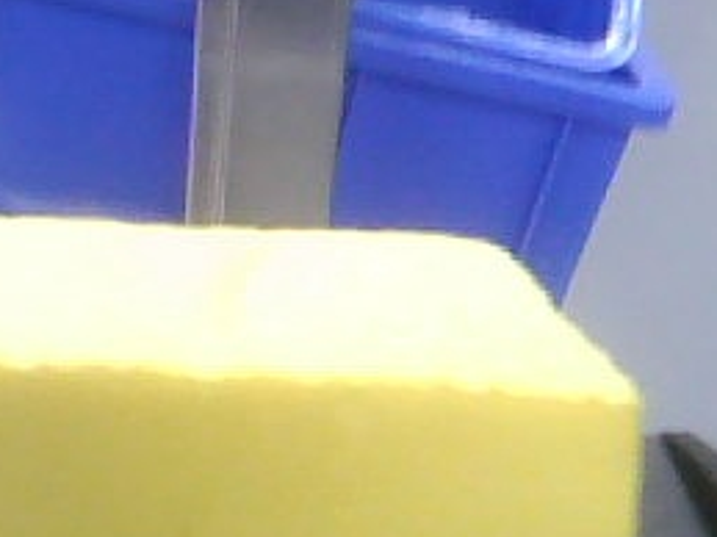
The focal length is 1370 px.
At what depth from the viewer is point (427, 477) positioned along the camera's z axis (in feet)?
0.264

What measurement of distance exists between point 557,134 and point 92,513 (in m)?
0.561

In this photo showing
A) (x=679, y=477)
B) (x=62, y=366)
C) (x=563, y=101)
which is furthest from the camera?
(x=563, y=101)

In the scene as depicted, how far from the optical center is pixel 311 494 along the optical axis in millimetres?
80

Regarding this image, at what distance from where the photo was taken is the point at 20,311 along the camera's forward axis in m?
0.083

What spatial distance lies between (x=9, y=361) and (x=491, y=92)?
1.778 ft

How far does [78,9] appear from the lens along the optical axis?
1.968 feet

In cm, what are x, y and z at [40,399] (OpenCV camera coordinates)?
(-1.8, 0.7, 7.7)

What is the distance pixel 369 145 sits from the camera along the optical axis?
626 millimetres

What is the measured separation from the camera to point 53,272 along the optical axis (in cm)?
9.2

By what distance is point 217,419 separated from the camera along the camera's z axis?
0.255 feet

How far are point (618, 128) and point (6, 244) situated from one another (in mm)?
548

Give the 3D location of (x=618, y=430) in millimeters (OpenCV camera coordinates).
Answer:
(15, 9, 82)

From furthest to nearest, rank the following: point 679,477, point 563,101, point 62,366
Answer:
point 563,101, point 679,477, point 62,366

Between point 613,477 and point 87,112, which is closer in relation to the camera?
point 613,477

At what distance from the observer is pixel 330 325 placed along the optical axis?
3.37 inches

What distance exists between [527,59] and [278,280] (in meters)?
0.527

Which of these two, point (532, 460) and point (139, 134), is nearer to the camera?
point (532, 460)

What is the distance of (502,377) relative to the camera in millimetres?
81

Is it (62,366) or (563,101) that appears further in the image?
(563,101)

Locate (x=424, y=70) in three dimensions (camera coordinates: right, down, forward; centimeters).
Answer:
(2.9, -8.6, 59.8)

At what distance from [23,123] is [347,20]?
0.183 meters
